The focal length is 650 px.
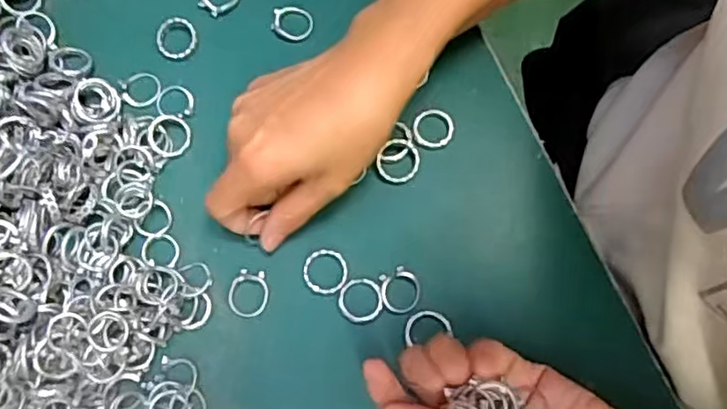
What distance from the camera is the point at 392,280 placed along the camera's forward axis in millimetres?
343

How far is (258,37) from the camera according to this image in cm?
37.8

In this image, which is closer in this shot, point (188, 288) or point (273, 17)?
point (188, 288)

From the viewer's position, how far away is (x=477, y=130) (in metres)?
0.36

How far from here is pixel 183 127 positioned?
0.36m

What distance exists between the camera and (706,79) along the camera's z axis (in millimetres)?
240

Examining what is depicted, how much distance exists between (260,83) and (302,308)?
0.387 ft

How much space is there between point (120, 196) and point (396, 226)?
0.15m

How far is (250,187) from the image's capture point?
30.6 centimetres

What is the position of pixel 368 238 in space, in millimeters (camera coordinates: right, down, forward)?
(3, 18, 349)

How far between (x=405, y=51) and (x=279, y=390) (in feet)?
0.59

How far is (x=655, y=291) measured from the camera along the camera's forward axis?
331 mm

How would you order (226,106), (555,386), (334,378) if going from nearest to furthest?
1. (555,386)
2. (334,378)
3. (226,106)

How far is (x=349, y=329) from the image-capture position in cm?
33.7

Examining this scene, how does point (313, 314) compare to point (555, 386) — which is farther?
point (313, 314)

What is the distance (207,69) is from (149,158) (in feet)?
0.20

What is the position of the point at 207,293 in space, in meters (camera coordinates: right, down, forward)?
(-0.083, 0.048, 0.340)

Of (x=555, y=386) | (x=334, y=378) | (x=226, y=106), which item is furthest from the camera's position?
(x=226, y=106)

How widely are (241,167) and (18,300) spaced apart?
13.6cm

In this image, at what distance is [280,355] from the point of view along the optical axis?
0.34 meters

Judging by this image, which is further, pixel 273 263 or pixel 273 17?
pixel 273 17

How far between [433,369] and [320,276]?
0.09 metres

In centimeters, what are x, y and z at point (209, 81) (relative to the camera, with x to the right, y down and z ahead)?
(-8.9, -7.1, 36.9)
